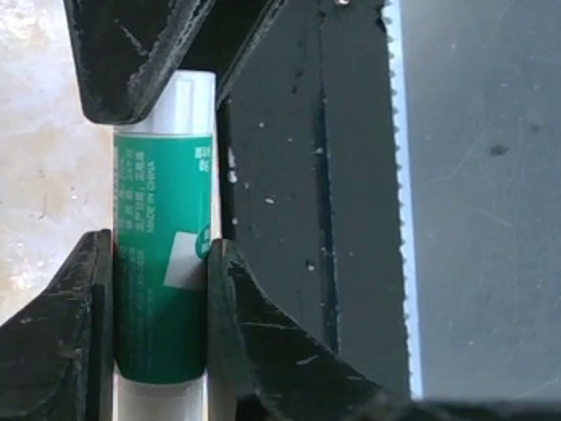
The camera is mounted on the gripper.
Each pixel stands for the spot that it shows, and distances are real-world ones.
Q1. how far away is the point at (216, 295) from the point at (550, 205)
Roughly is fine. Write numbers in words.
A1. Forty-five centimetres.

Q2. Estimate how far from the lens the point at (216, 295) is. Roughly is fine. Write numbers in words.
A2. Twelve centimetres.

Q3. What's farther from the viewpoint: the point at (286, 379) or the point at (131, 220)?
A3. The point at (131, 220).

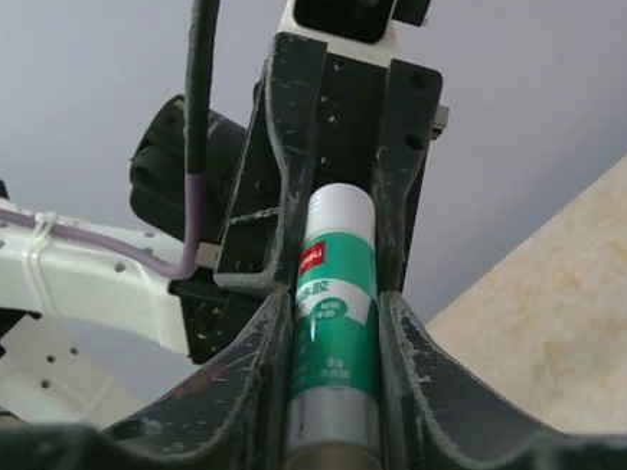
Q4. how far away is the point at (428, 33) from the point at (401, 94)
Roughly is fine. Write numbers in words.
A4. Fifty-two centimetres.

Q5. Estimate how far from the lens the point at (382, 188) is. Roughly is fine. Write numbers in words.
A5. Nineteen centimetres.

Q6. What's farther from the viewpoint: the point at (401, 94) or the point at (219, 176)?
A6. The point at (219, 176).

